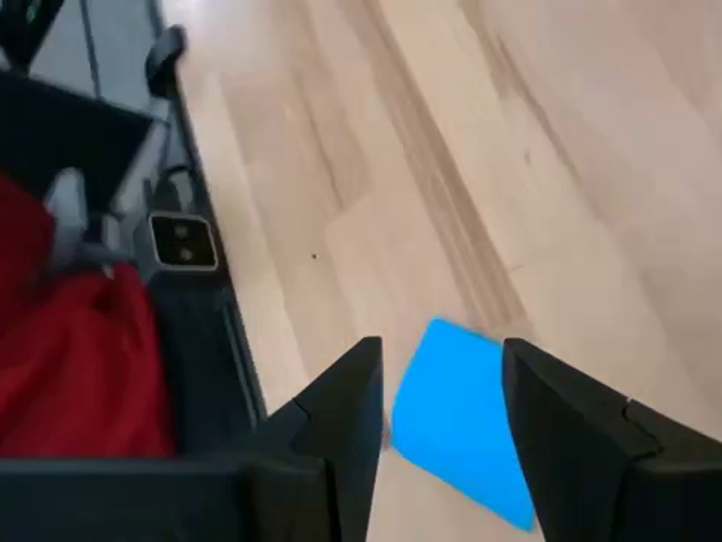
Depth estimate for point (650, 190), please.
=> 185 millimetres.
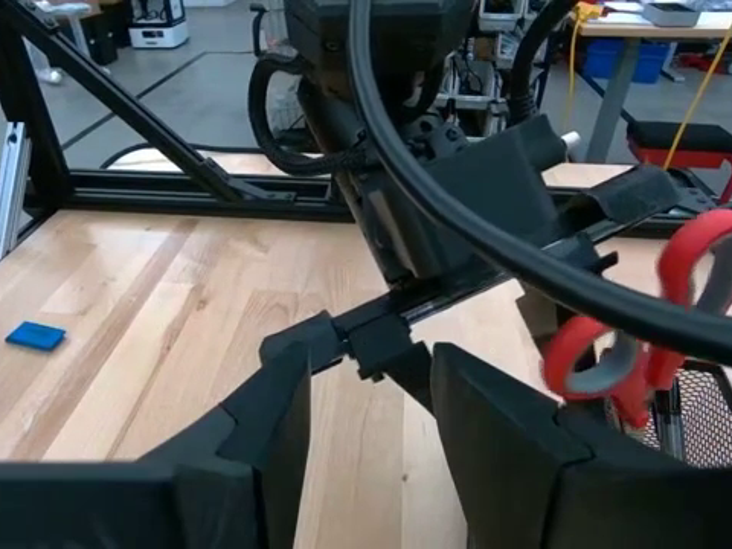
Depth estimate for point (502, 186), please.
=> 157 millimetres.
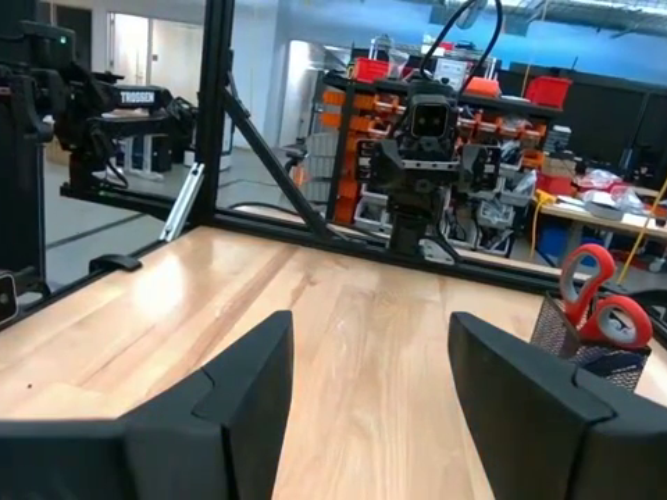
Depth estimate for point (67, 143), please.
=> 782 millimetres.
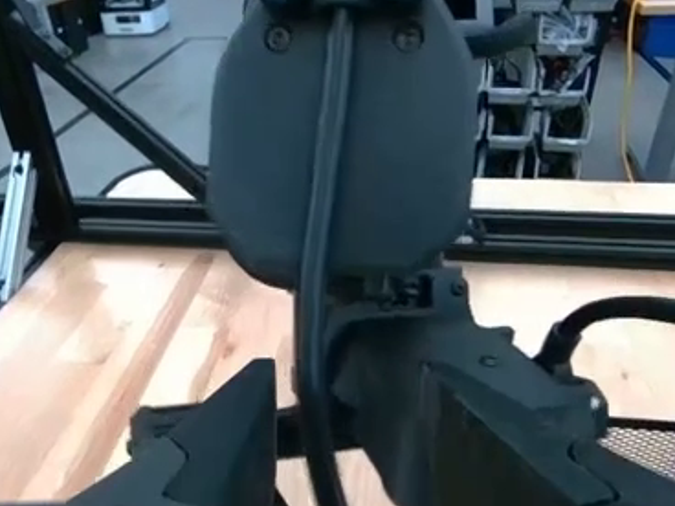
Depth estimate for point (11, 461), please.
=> 388 millimetres.
